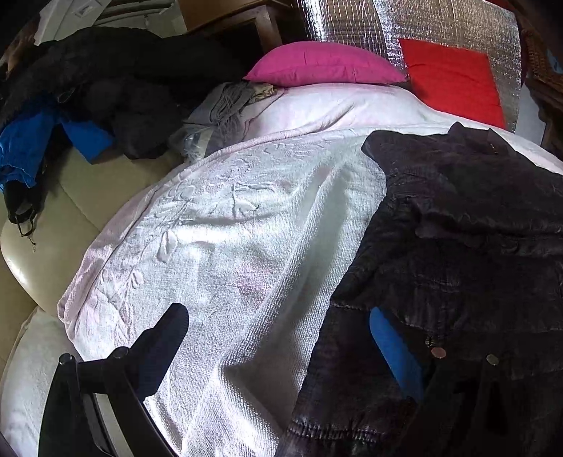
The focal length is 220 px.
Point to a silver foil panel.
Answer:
(355, 18)

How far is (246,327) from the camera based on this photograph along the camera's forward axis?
0.521ft

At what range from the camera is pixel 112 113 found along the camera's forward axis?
30.7 centimetres

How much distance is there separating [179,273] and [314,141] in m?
0.339

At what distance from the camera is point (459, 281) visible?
0.132 m

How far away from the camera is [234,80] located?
0.507 m

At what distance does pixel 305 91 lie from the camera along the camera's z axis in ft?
1.639

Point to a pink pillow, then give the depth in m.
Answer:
(325, 63), 0.422 m

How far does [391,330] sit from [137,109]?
1.654ft

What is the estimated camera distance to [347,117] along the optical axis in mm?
461

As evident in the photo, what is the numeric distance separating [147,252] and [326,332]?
10.74 inches

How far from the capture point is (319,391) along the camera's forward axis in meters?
0.103

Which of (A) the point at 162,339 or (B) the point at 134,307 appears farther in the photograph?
(B) the point at 134,307

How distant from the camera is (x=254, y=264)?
21.1 cm

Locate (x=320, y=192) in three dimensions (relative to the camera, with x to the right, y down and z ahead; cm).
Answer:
(4.5, -4.2, 25.5)

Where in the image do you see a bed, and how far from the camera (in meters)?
(242, 225), 0.256 meters

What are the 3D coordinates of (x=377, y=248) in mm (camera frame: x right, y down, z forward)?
(77, 16, 168)

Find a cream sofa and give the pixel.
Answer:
[60,218]

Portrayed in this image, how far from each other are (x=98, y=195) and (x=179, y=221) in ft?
0.761

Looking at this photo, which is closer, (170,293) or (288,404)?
(288,404)

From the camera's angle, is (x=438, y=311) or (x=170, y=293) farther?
(x=170, y=293)

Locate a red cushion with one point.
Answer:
(452, 79)
